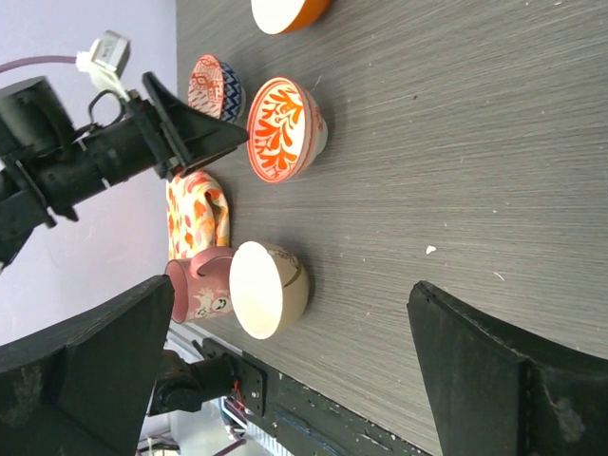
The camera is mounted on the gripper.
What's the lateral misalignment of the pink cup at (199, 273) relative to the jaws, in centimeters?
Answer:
Left: 12 centimeters
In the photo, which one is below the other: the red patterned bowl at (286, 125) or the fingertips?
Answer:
The fingertips
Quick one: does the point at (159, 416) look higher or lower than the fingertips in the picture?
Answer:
Lower
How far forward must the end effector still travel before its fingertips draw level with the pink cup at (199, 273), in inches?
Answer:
About 8 inches
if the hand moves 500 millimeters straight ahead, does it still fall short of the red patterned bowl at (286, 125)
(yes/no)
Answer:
No
